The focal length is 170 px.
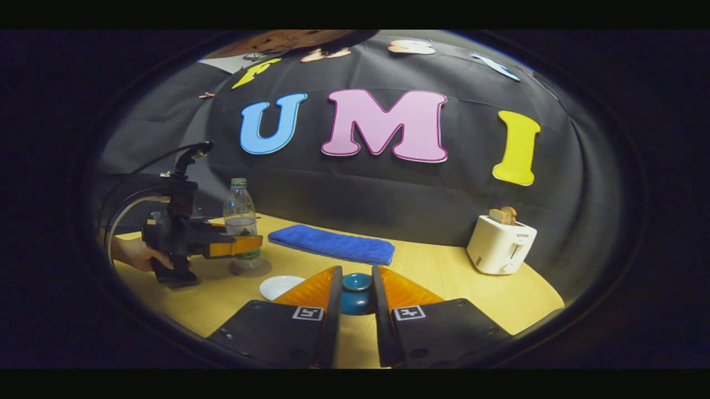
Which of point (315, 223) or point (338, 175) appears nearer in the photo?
point (338, 175)

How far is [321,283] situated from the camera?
109 millimetres

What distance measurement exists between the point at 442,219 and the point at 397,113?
0.389 meters

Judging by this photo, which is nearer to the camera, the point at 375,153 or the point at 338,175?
the point at 375,153

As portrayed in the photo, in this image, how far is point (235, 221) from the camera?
230mm

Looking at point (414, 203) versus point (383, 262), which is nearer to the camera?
point (383, 262)

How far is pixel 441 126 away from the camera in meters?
0.365

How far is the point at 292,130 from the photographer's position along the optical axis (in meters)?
0.485

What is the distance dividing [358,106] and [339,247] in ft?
1.563

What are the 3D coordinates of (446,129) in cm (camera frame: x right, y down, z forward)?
(26.0, -27.2, 36.3)

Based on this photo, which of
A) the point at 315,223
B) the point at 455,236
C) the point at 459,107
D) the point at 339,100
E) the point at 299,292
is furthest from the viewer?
the point at 315,223

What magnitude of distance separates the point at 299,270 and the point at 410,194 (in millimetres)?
375

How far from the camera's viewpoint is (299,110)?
453mm

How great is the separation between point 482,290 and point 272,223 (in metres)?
0.723

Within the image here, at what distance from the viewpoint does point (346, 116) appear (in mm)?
427

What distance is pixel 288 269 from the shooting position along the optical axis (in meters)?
0.318

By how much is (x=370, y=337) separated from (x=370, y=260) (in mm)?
233

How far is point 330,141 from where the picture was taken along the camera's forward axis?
47.2cm

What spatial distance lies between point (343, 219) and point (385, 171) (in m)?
0.230

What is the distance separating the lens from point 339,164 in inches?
19.55

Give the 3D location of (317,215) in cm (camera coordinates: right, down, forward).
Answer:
(-13.5, 0.9, 59.4)

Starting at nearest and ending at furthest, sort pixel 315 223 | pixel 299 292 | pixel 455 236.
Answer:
pixel 299 292 < pixel 455 236 < pixel 315 223

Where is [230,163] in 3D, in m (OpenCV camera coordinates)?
(-0.598, -0.271, 0.587)
